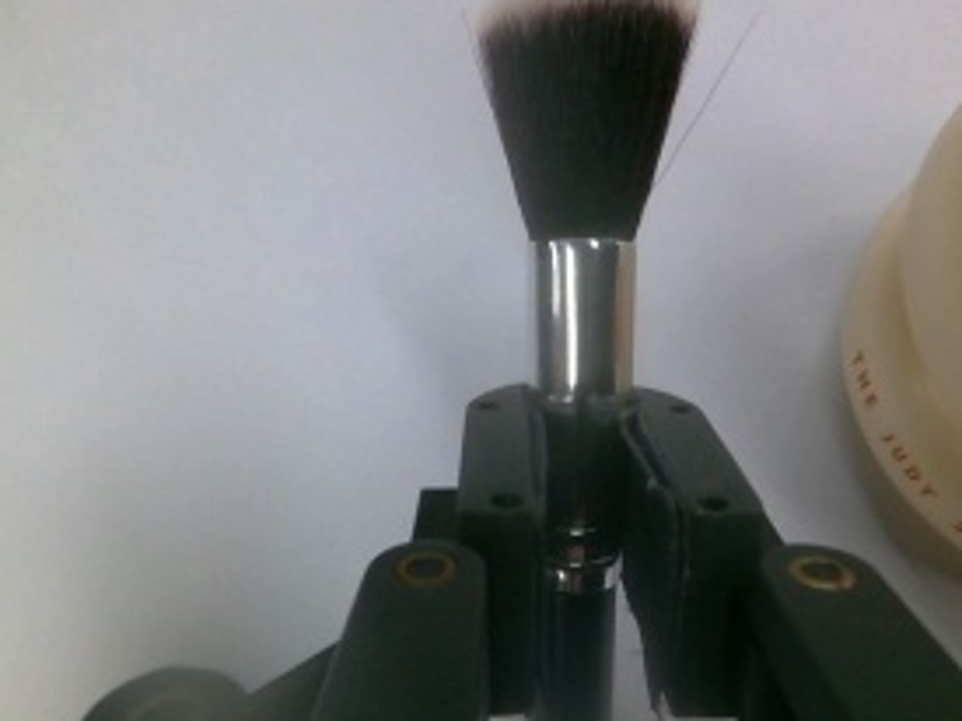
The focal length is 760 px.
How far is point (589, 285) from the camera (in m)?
0.084
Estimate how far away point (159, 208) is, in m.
0.202
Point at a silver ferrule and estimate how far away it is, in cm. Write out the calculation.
Location: (578, 267)
Endpoints: (584, 239), (584, 397)
Apparent span = 397 − 239 = 158 px
Physical span ≈ 1.8 cm
Distance = focal length × physical span / apparent span = 760 × 1.8 / 158 = 8.7 cm
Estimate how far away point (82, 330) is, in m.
0.193
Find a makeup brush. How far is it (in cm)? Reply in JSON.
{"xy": [585, 47], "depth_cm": 7.6}
